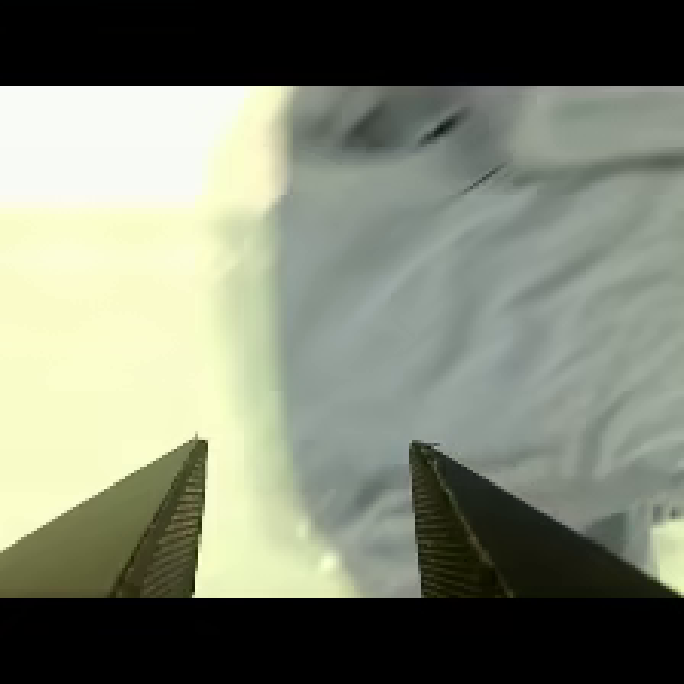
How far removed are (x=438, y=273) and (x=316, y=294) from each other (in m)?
0.053

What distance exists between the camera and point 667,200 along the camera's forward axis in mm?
304

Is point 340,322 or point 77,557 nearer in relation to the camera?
point 77,557

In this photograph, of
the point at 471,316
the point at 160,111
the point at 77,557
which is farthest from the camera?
the point at 471,316

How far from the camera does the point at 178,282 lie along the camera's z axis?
0.238m

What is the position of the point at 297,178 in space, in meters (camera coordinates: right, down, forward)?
(-0.007, -0.056, 0.235)

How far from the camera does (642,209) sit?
0.302 m

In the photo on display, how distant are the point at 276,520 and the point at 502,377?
117mm

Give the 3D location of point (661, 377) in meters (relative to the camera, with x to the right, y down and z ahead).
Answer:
(0.168, 0.011, 0.360)

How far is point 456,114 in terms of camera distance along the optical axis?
0.249 meters

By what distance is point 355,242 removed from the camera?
0.839ft

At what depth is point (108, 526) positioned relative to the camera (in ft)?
0.259

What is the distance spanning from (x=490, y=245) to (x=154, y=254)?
130mm

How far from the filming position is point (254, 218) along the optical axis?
0.775 feet

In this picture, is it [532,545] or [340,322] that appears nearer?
[532,545]

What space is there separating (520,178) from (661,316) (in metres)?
0.116

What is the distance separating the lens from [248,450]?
0.942 ft

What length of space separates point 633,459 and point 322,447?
0.599 ft

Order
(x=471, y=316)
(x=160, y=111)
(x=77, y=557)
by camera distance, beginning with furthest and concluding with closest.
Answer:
(x=471, y=316) > (x=160, y=111) > (x=77, y=557)

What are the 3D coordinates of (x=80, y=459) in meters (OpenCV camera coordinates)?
(-0.084, 0.038, 0.261)

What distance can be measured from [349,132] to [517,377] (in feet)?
0.478

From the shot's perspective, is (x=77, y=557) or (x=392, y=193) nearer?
(x=77, y=557)

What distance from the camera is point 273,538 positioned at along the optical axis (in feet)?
1.041
